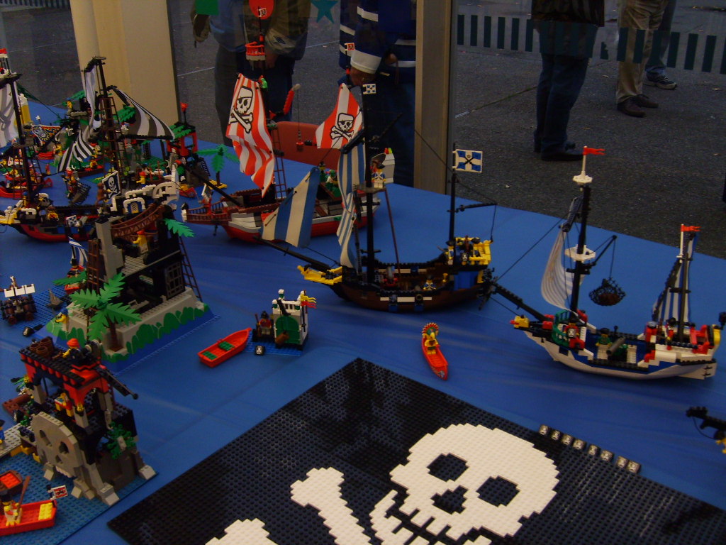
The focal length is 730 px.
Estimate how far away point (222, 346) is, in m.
1.28
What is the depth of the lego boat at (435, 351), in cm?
124.5
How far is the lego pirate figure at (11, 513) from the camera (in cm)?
89.7
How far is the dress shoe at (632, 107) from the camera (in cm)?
598.5
